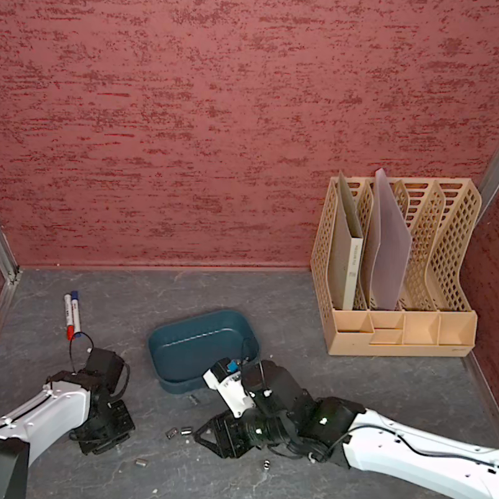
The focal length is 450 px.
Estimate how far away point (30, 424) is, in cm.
52.6
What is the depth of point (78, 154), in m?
1.00
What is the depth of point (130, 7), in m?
0.78
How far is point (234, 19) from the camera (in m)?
0.79
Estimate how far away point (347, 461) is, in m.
0.57
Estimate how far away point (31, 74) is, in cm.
86.7
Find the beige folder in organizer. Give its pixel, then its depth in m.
(347, 238), 0.879 m
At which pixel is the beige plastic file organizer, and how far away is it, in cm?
(438, 318), 101.8 cm
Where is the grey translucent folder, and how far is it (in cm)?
(388, 259), 105.0 cm
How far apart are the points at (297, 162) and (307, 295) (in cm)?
34.5
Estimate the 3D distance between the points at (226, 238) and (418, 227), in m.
0.48
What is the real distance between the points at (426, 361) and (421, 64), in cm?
63.2
